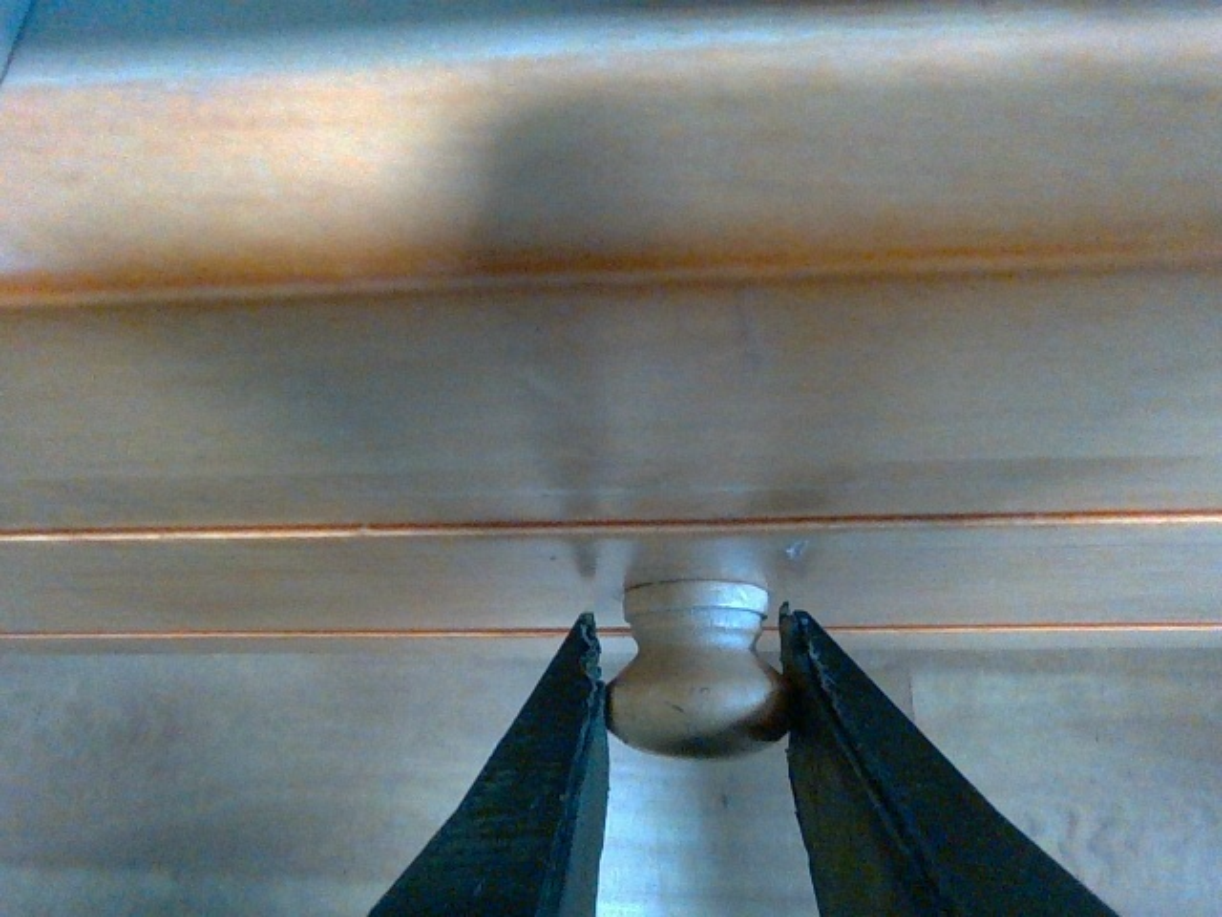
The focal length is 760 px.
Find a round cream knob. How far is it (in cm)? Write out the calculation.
Position in the image: (697, 696)
Endpoints: (697, 581), (697, 755)
Apparent size = 755 - 581 = 174 px
True size ≈ 2.0 cm
Distance from the camera = focal length * true size / apparent size = 760 * 2.0 / 174 = 8.7 cm
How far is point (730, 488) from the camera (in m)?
0.072
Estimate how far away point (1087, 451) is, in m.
0.063
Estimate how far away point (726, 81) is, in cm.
3.9
